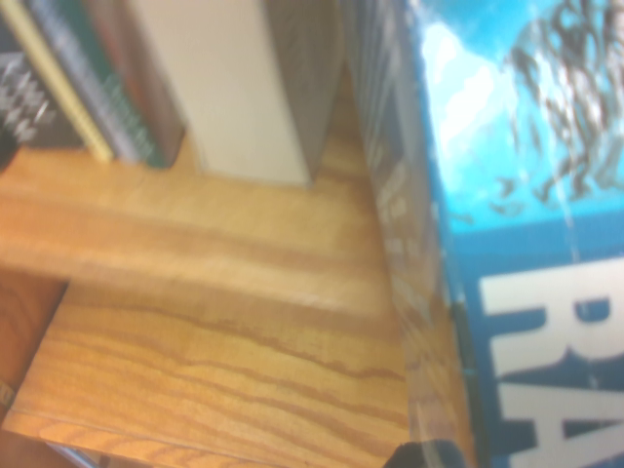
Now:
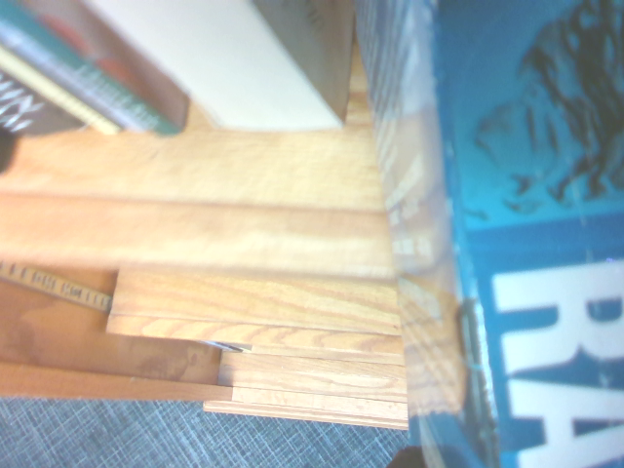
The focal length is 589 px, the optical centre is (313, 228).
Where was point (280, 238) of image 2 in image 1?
[240, 263]
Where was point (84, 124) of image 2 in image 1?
[83, 145]
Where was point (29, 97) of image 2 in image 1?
[45, 104]
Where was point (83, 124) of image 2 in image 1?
[82, 144]
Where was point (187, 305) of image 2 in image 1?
[94, 412]
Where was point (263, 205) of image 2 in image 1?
[230, 235]
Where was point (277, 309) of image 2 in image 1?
[189, 429]
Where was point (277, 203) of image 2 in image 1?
[242, 235]
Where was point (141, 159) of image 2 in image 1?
[127, 184]
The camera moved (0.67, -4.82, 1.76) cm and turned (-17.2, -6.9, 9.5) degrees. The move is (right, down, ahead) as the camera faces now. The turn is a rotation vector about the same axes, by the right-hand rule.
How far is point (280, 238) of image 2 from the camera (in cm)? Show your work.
Match in image 1: (240, 263)
Lens distortion: small
Corrected for the turn = (240, 263) rotated by (17.2, 6.9, -9.5) degrees = (303, 90)
Disparity in y = 90 − 238 = -148 px
Pixels from centre = 90 − 228 = -138 px
Depth = (focal length × move down − pixels from centre × move ahead) ÷ disparity = (589 × (-4.82) − (-138) × 1.76) ÷ (-148) = (-2838.98 − (-242.88)) ÷ (-148) = -2596.1 ÷ (-148) = 17.5 cm
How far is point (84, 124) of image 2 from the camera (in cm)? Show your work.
Match in image 1: (83, 145)
Lens distortion: small
Corrected for the turn = (83, 145) rotated by (17.2, 6.9, -9.5) degrees = (121, -4)
Disparity in y = -4 − 124 = -128 px
Pixels from centre = -4 − 228 = -232 px
Depth = (focal length × move down − pixels from centre × move ahead) ÷ disparity = (589 × (-4.82) − (-232) × 1.76) ÷ (-128) = (-2838.98 − (-408.32)) ÷ (-128) = -2430.66 ÷ (-128) = 19.0 cm
